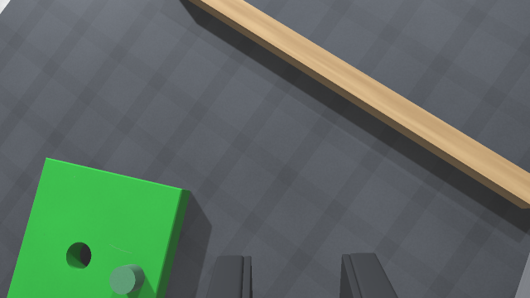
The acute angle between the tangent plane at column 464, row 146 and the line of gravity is 90 deg.
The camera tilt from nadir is 13 deg.
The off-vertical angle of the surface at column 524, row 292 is 0 deg.
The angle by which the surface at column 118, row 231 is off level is 0 deg.
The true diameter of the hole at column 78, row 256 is 12 millimeters.
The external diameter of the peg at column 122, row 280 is 11 millimeters.
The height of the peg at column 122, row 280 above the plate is 9 millimeters.
